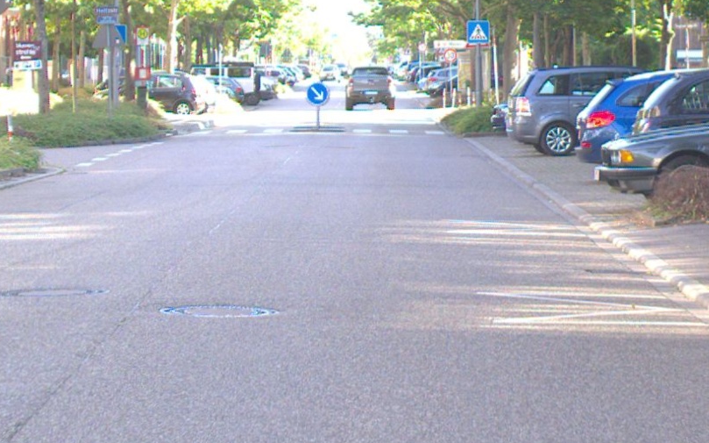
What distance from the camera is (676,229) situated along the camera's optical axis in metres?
28.9

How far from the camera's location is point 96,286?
21372 mm

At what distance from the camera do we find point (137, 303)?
1968 cm

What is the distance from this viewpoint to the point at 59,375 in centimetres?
1537

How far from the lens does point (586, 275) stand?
23.1m

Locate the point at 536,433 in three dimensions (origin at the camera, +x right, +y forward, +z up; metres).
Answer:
(0.79, 13.00, -0.91)

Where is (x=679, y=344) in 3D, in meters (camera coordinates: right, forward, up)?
(1.89, 17.52, -0.71)

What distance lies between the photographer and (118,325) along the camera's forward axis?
1830 centimetres

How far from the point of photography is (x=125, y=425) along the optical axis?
1336 cm

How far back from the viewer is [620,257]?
2570cm

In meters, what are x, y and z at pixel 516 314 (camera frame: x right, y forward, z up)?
(1.05, 19.40, -0.60)

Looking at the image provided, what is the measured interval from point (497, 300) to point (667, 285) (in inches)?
90.2

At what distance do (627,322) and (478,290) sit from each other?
8.58ft

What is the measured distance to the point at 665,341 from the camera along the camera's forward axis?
17.7 m
